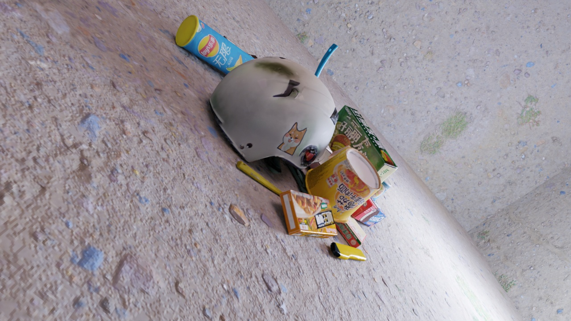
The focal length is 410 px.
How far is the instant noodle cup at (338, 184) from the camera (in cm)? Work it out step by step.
Edges: (313, 195), (360, 152)
Real size parallel to the image plane ≈ 13.7 cm
Apparent size = √((360 − 313)² + (195 − 152)²) = 64 px
Distance from the camera = focal length × real size ÷ apparent size = 410 × 13.7 ÷ 64 = 87.8 cm
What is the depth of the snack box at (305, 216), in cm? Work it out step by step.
Edges: (283, 213), (332, 213)
Real size parallel to the image plane ≈ 9.0 cm
Apparent size = 332 − 283 = 49 px
Distance from the camera = focal length × real size ÷ apparent size = 410 × 9.0 ÷ 49 = 75.3 cm
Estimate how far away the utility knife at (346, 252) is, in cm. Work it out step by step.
Edges: (330, 248), (365, 257)
Real size parallel to the image plane ≈ 7.3 cm
Apparent size = √((365 − 330)² + (257 − 248)²) = 36 px
Distance from the camera = focal length × real size ÷ apparent size = 410 × 7.3 ÷ 36 = 83.1 cm
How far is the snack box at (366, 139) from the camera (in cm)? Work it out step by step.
Edges: (338, 111), (386, 178)
Real size parallel to the image plane ≈ 22.7 cm
Apparent size = √((386 − 338)² + (178 − 111)²) = 82 px
Distance from the camera = focal length × real size ÷ apparent size = 410 × 22.7 ÷ 82 = 113.5 cm
